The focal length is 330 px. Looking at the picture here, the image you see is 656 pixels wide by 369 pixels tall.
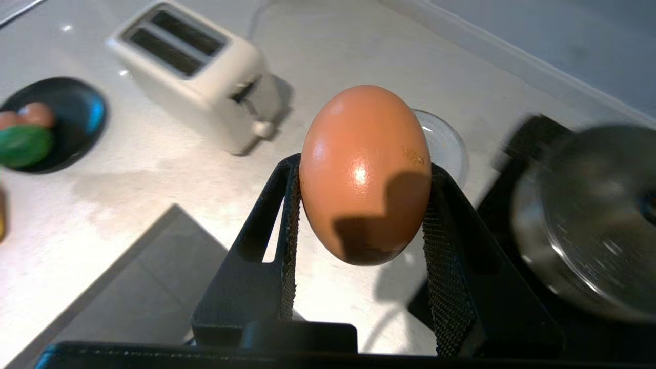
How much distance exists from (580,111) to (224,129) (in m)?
0.618

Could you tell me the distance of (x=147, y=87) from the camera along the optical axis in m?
0.520

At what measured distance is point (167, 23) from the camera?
48.3 centimetres

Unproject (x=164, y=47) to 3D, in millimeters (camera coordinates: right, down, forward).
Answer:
(-235, -197, 465)

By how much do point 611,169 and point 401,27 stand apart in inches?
17.76

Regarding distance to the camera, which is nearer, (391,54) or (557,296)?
(557,296)

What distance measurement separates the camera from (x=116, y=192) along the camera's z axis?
0.559 metres

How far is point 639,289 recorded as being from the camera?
1.199 ft

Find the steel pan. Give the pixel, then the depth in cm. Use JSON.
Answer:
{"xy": [589, 216], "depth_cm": 40.0}

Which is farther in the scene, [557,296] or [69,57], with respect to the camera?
[69,57]

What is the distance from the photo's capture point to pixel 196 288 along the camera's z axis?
1.641 ft

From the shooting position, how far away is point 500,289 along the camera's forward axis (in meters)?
0.074

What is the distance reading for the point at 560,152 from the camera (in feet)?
1.401

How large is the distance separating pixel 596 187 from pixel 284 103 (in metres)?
0.498

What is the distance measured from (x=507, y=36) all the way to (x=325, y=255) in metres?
0.504

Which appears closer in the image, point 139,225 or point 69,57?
point 139,225

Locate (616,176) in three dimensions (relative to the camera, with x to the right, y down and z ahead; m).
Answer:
(0.383, -0.013, 0.434)

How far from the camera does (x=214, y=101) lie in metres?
0.436
